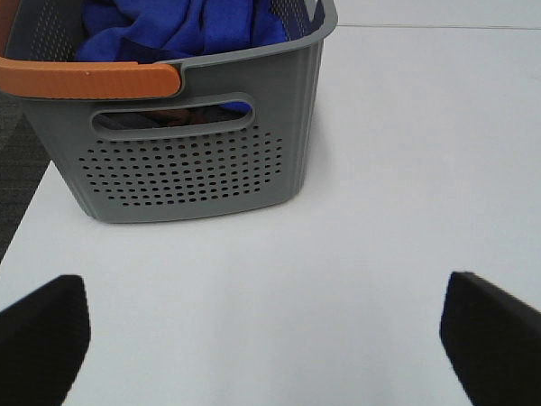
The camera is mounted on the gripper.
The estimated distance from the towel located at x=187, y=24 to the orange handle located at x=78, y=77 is 25.6 centimeters.
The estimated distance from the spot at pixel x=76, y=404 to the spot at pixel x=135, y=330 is 6.6 centimeters.
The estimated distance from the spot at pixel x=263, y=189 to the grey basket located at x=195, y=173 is 7.3 centimeters.
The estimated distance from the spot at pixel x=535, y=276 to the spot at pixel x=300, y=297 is 21.3 centimeters.
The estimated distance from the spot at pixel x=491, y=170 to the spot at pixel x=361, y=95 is 18.5 centimeters.
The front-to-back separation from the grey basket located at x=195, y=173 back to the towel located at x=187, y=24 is 12.2 centimeters.
